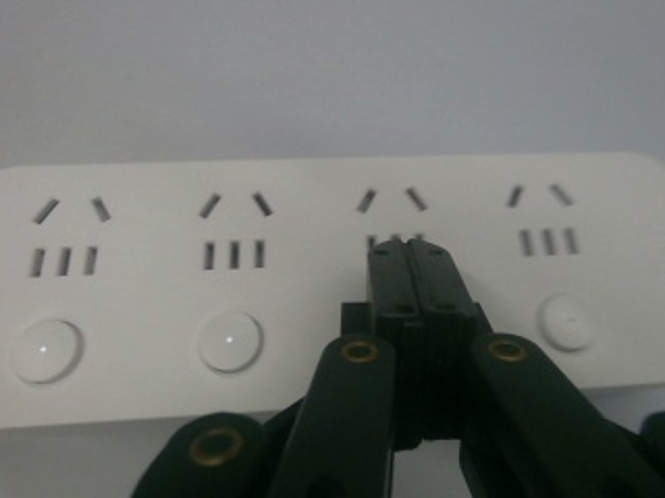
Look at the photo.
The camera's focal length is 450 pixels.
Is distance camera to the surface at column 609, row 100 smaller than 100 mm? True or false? false
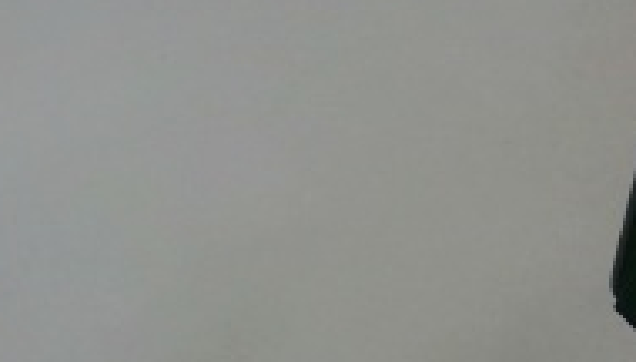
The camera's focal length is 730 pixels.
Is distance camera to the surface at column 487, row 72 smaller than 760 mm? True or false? true
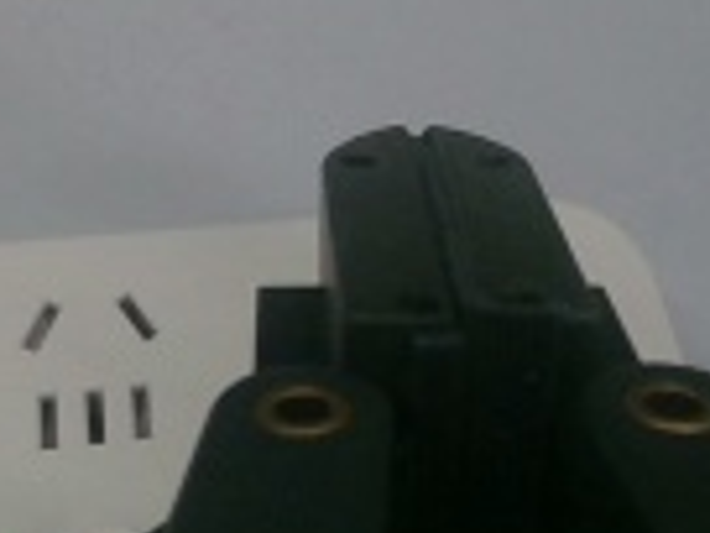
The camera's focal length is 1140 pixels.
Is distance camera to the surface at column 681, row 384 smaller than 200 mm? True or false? true
